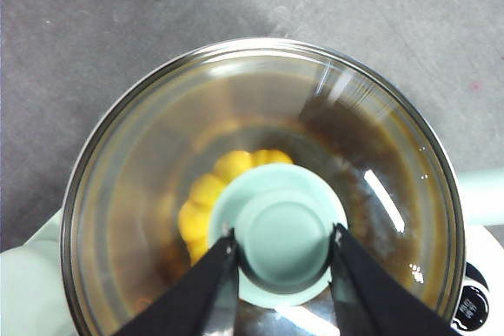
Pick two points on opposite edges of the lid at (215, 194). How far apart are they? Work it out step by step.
Actual size ≈ 15.5 cm
Endpoints: (66, 194), (456, 194)
Size in the image = 456 − 66 = 390 px
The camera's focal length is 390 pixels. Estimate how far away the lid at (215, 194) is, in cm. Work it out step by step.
Distance from the camera = focal length × actual size / size in the image = 390 × 15.5 / 390 = 15.5 cm
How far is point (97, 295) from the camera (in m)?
0.153
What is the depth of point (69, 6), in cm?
31.5
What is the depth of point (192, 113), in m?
0.165
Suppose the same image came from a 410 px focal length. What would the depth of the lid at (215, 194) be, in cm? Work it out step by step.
Distance from the camera = focal length × actual size / size in the image = 410 × 15.5 / 390 = 16.3 cm
